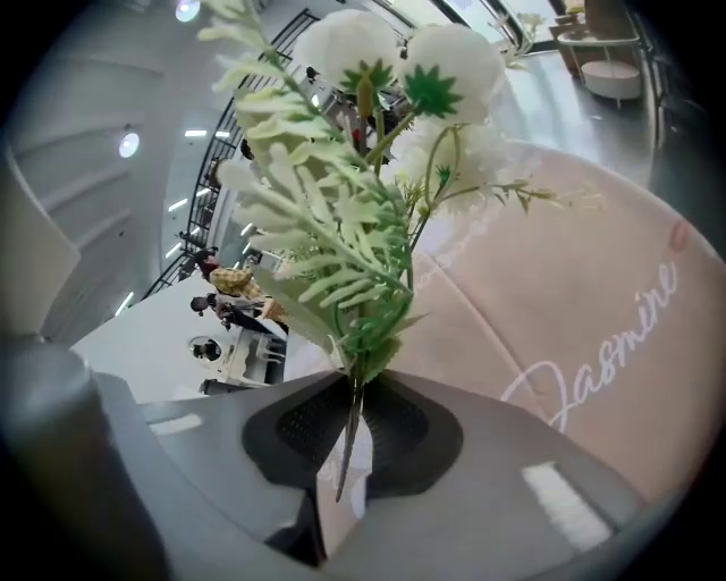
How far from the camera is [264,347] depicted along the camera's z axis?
90.13 inches

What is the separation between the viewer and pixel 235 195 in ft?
11.390

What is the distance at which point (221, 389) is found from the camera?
1.499m

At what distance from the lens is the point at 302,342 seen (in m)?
0.406

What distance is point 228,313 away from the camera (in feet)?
6.634
